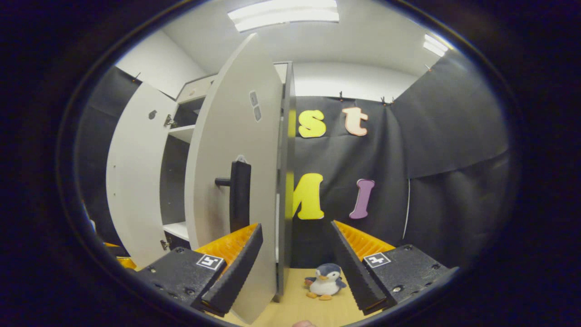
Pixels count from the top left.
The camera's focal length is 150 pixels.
foreground pick, pixel [319, 156] vs pixel [281, 261]: Pixel [281, 261]
